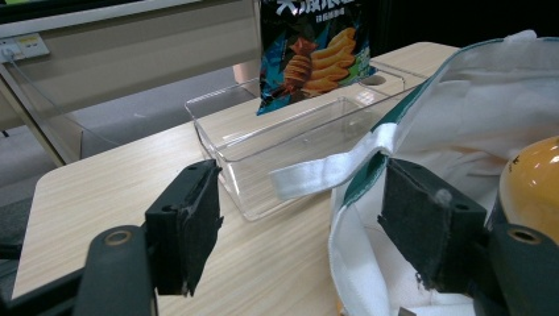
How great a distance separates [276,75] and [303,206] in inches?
5.84

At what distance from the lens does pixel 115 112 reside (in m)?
2.060

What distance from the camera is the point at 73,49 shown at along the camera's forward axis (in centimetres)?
123.7

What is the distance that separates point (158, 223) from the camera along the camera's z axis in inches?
2.57

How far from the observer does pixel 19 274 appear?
27.6cm

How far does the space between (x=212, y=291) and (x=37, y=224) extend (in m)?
0.241

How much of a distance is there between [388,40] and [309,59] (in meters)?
1.221

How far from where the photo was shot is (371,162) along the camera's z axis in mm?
176

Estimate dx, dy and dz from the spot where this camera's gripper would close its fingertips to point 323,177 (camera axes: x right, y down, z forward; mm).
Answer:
(21, 5, 83)

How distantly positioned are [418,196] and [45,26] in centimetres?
155.6

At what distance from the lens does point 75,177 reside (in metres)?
0.391

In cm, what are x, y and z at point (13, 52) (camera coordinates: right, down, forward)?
(-106.1, -42.6, 113.8)

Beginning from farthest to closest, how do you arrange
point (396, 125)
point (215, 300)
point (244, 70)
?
point (244, 70) → point (215, 300) → point (396, 125)

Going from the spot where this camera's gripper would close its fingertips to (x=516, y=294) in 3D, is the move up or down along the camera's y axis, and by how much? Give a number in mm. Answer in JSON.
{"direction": "down", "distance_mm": 17}

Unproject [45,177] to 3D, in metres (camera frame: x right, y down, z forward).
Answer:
(-0.330, 0.026, 0.400)

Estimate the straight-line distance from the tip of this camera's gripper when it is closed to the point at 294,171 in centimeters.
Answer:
9.7

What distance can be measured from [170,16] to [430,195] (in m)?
1.561

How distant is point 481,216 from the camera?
6.7cm

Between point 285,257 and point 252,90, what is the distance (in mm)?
248

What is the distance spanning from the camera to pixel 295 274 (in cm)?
24.7

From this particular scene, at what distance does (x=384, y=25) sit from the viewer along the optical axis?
130.8 cm

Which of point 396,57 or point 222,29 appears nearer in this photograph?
point 396,57

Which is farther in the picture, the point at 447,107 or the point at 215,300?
the point at 447,107

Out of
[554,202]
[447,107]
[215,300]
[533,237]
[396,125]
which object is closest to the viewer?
[533,237]

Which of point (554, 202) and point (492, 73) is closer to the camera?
point (554, 202)

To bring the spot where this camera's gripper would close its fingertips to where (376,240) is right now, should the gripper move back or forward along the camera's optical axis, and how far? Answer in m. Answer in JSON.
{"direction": "forward", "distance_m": 0.120}

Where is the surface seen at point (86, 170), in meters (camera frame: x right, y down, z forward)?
(-0.271, 0.017, 0.399)
